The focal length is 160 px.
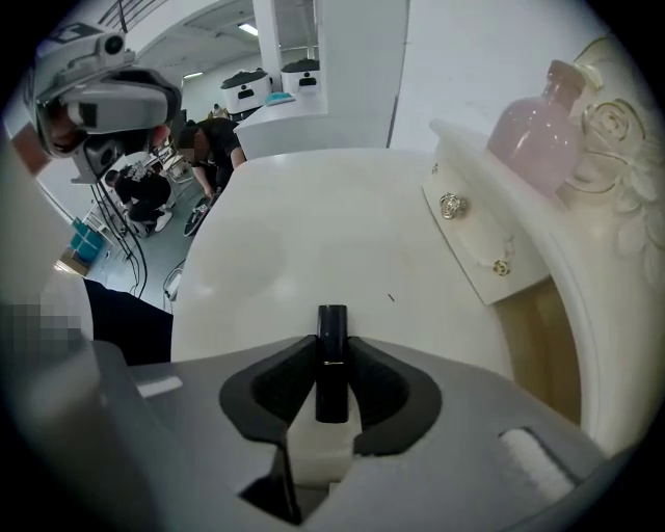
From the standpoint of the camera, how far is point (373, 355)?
77 mm

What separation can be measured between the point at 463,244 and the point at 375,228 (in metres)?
0.087

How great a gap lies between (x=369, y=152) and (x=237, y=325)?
320mm

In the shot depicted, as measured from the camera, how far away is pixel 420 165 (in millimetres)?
226

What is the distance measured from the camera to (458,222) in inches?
4.74

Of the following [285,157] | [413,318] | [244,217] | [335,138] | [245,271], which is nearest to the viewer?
[413,318]

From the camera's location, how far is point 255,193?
19.7 centimetres

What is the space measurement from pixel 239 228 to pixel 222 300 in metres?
0.087

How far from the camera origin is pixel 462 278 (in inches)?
4.88

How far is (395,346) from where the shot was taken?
0.108 metres

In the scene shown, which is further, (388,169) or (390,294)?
(388,169)

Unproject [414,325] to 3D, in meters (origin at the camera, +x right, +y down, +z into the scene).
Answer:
(0.062, 0.049, 0.108)

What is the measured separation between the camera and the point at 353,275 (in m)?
0.131

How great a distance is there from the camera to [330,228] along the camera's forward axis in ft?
0.518

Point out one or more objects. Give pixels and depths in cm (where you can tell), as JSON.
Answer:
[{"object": "vanity table", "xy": [301, 229], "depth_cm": 15.9}, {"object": "pink bottle", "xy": [546, 135]}, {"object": "black tube", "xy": [331, 324], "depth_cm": 10.8}, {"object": "small drawer shelf", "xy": [483, 244]}]

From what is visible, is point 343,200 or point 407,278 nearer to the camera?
point 407,278

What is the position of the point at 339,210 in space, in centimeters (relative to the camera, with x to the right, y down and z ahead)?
(0.7, -5.8, 17.1)

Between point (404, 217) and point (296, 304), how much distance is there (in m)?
0.144
